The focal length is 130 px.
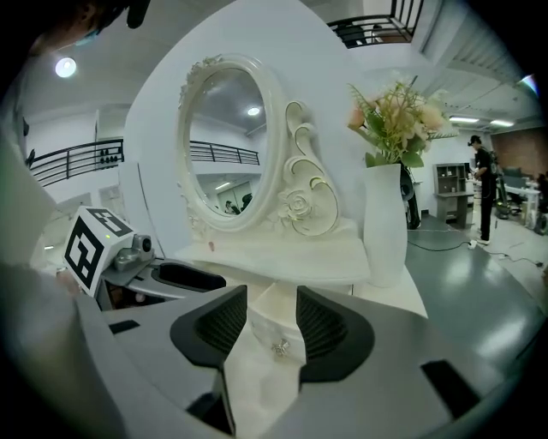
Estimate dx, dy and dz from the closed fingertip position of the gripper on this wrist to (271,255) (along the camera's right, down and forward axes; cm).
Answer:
(0.6, 2.4, 19.3)

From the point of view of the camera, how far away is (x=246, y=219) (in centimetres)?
37.4

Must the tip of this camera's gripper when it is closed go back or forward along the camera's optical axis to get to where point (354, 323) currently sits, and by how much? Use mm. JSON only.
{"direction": "back", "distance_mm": 59}

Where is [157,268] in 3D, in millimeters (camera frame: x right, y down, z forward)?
(-146, 59, 128)

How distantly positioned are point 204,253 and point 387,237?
1.764ft

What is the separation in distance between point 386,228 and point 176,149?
2.590ft

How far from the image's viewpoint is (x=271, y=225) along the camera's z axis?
354 millimetres

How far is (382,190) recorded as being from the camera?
17.7 centimetres

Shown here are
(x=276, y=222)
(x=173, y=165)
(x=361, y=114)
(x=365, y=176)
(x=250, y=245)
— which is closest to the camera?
(x=361, y=114)

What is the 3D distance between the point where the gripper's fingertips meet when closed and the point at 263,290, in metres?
0.247

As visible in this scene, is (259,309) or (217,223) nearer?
(259,309)

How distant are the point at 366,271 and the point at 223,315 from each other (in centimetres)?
19.3

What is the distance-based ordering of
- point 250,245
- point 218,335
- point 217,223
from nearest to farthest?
point 218,335 → point 250,245 → point 217,223

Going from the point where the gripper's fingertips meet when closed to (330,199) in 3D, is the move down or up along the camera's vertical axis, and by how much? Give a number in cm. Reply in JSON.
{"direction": "up", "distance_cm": 10.1}

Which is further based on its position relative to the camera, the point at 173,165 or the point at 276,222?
the point at 173,165

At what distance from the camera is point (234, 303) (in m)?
0.087

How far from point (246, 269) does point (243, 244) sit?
155 millimetres

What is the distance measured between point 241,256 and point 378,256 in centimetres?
31.9

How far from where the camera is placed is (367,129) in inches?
6.03

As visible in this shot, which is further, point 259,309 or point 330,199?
point 330,199

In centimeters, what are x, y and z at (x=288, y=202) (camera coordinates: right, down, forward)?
(3.7, -4.5, 29.5)

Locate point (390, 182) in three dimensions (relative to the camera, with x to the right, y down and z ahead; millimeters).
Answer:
(193, -66, 163)

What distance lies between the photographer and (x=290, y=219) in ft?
1.040

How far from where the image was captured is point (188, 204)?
529mm

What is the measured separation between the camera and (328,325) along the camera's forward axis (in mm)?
63

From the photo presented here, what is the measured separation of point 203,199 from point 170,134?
0.413 meters

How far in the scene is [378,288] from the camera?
209mm
